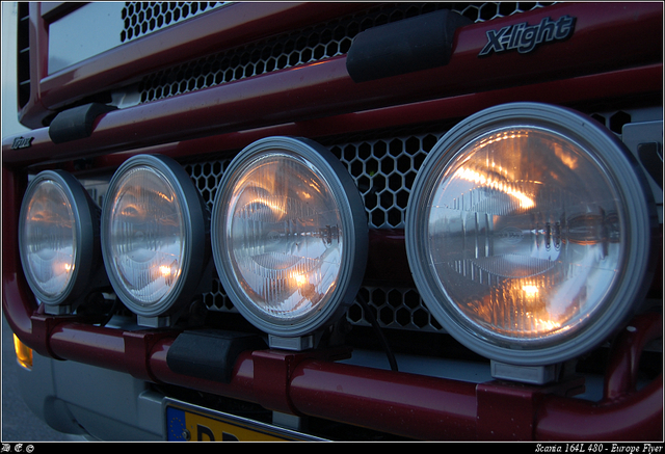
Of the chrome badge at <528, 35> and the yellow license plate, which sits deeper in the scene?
The yellow license plate
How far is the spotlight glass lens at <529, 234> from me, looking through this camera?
27.9 inches
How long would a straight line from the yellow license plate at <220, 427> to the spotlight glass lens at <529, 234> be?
18.2 inches
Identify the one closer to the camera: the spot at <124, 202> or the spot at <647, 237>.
The spot at <647, 237>
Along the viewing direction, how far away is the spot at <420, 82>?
30.9 inches
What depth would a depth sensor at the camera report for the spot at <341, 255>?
31.3 inches
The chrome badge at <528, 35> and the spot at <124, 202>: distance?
21.1 inches
